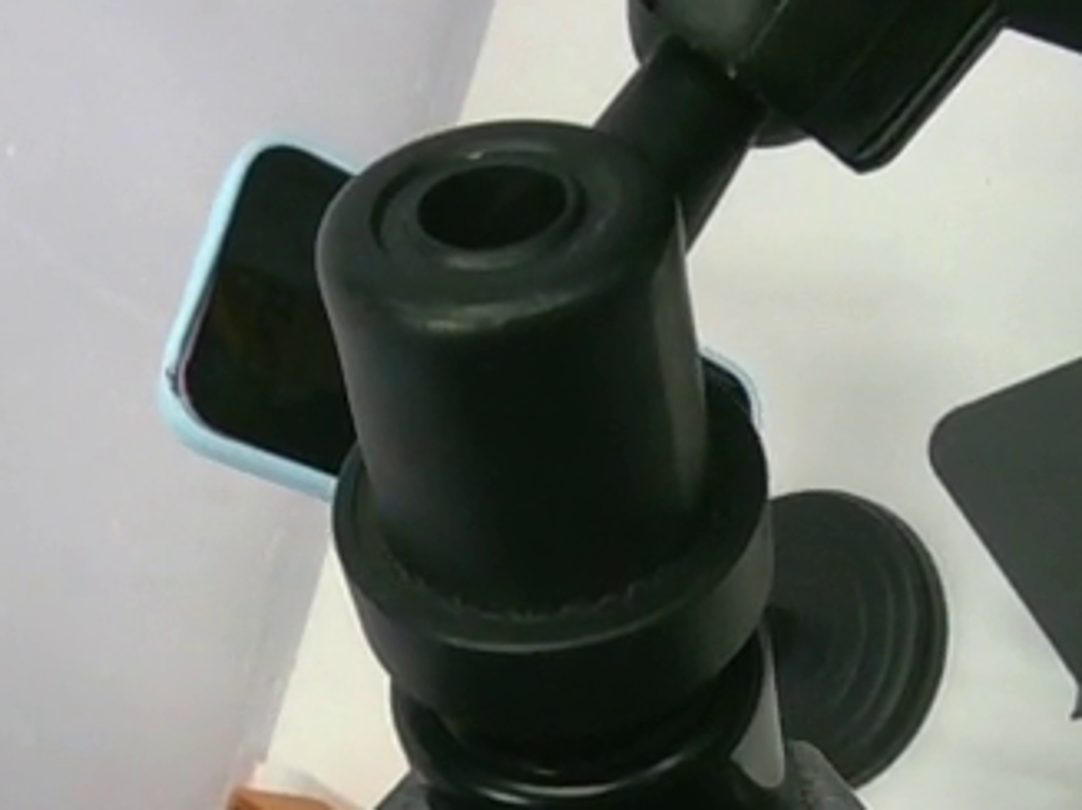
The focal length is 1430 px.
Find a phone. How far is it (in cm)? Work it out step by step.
Position in the image: (259, 414)
Opposite edges: (258, 143), (258, 477)
Span in pixels = 477 - 143 = 334 px
True span ≈ 7.3 cm
Depth = focal length · true span / span in pixels = 1430 · 7.3 / 334 = 31.3 cm
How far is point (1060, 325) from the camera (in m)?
0.478
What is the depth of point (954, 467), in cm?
36.8
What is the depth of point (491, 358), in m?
0.081
